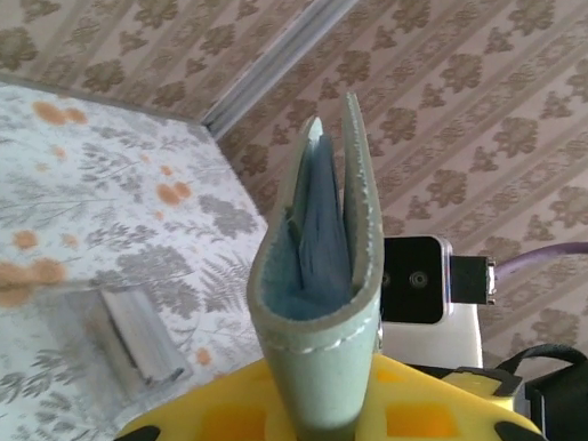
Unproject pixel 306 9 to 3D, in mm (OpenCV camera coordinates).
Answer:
(24, -391, 814)

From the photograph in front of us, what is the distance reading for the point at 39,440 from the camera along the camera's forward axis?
34.6 centimetres

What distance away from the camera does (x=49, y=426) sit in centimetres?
35.7

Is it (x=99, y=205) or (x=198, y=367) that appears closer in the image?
(x=198, y=367)

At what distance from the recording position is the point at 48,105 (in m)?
0.58

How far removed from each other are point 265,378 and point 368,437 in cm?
2.4

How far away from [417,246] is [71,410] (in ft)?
1.07

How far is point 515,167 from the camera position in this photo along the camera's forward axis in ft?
2.27

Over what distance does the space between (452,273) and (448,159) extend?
583 mm

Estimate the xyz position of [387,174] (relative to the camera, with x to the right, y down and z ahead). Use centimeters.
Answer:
(16.9, -8.3, 79.1)

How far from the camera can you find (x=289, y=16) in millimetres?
803

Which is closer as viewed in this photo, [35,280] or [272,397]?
[272,397]

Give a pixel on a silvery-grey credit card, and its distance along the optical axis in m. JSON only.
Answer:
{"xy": [131, 330], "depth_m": 0.382}

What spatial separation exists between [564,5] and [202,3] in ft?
1.81

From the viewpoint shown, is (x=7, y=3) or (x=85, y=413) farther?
(x=7, y=3)

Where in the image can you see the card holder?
(331,280)

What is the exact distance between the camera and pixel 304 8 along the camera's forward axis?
2.649 feet

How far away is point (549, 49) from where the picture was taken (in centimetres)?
66.0

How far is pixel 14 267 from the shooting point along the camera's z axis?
0.42 m
